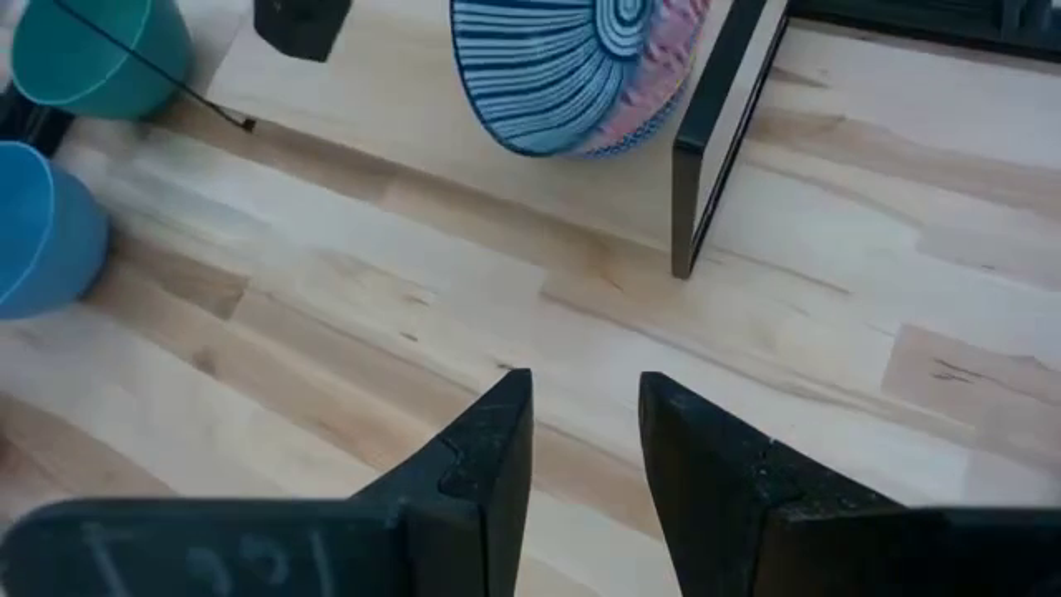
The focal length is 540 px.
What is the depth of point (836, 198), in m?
0.338
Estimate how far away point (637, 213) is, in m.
0.324
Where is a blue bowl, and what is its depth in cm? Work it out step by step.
Pixel: (53, 218)
Opposite edges: (53, 165), (53, 309)
Size in the image = 309 - 165 = 144 px
Real size ≈ 11.6 cm
Distance from the camera = focal length * real size / size in the image = 540 * 11.6 / 144 = 43.5 cm
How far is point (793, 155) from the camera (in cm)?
35.1
